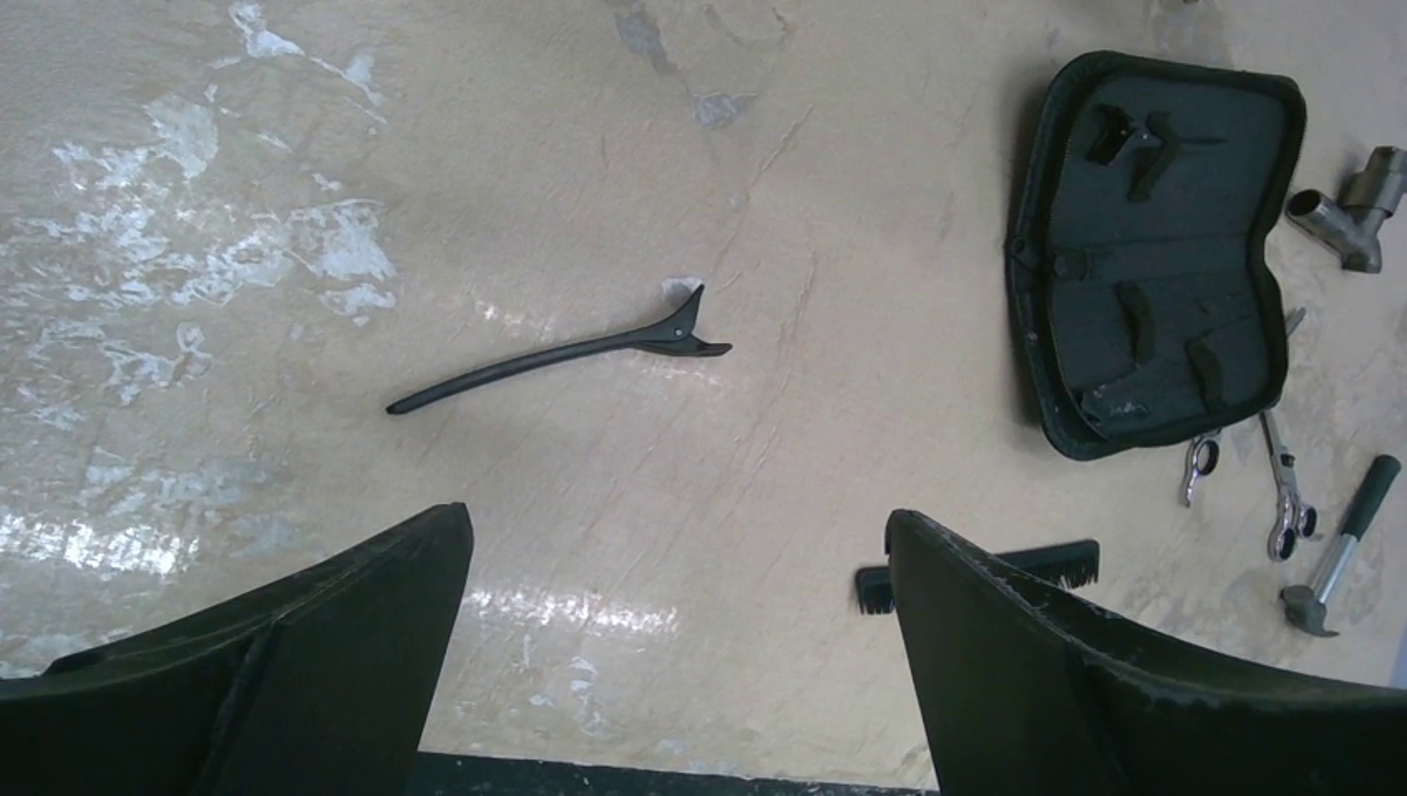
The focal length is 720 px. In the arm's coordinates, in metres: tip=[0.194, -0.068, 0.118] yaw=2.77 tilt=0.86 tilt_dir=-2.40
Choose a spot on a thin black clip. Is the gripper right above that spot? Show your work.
Thin black clip: at (666, 339)
Spot straight below the gripper: (540, 446)
Offset right in the picture ~ 0.040 m
Offset up in the picture ~ 0.037 m
Picture right, in the arm's axes = (cos(yaw), sin(yaw)) = (cos(2.77), sin(2.77)) = (-0.932, 0.363)
Picture up, in the arm's axes = (-sin(yaw), cos(yaw)) = (-0.363, -0.932)
Move = offset right * picture right + offset up * picture up = 0.040 * (-0.932, 0.363) + 0.037 * (-0.363, -0.932) = (-0.051, -0.020) m
Target = tip + move = (0.194, -0.068) + (-0.051, -0.020) = (0.143, -0.088) m
Length of the move = sqrt((-0.051)**2 + (-0.020)**2) = 0.055 m
Lined up (within 0.02 m)? 0.055 >= 0.02, so no
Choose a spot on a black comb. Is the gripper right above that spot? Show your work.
Black comb: at (1062, 564)
Spot straight below the gripper: (540, 446)
Offset right in the picture ~ 0.282 m
Offset up in the picture ~ -0.082 m
Picture right, in the arm's axes = (cos(yaw), sin(yaw)) = (cos(2.77), sin(2.77)) = (-0.932, 0.363)
Picture up, in the arm's axes = (-sin(yaw), cos(yaw)) = (-0.363, -0.932)
Move = offset right * picture right + offset up * picture up = 0.282 * (-0.932, 0.363) + (-0.082) * (-0.363, -0.932) = (-0.233, 0.179) m
Target = tip + move = (0.194, -0.068) + (-0.233, 0.179) = (-0.039, 0.111) m
Length of the move = sqrt((-0.233)**2 + 0.179**2) = 0.294 m
Lined up (within 0.02 m)? 0.294 >= 0.02, so no
